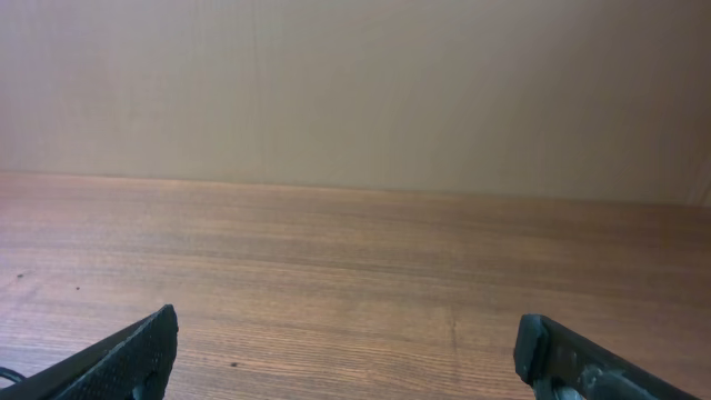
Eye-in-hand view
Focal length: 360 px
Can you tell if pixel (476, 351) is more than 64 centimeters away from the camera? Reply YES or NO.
NO
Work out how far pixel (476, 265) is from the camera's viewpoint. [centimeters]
Approximately 43.6 centimeters
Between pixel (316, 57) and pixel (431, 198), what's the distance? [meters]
Approximately 0.292 meters
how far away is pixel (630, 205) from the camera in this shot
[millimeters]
Approximately 587 millimeters
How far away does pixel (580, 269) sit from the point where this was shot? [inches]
Approximately 16.9 inches
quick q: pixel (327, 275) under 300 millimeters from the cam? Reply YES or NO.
NO
